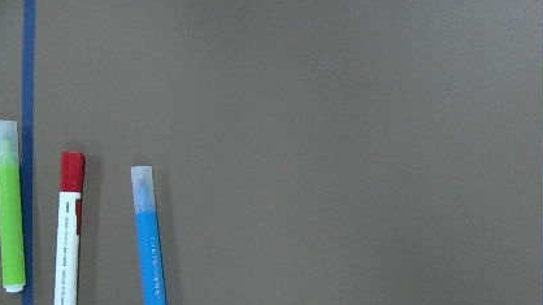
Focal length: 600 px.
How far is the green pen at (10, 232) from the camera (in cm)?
46.5
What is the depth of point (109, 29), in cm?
46.4
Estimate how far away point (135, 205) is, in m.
0.448
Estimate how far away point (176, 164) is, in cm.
45.5
